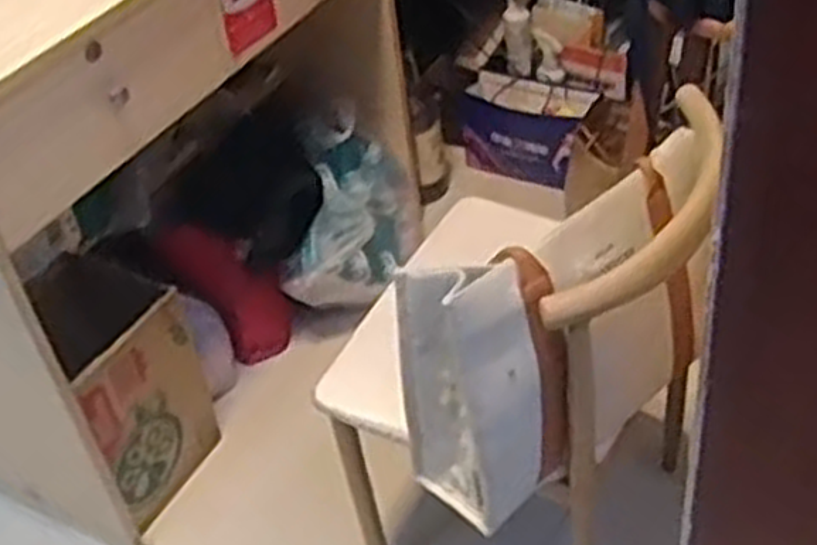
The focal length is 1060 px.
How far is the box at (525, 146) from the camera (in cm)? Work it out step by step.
Endpoints: (456, 128), (571, 155)
True size ≈ 21.8 cm
Size in the image = sqrt((571 - 456)^2 + (155 - 128)^2) = 118 px
Depth = focal length * true size / size in the image = 1060 * 21.8 / 118 = 195.8 cm
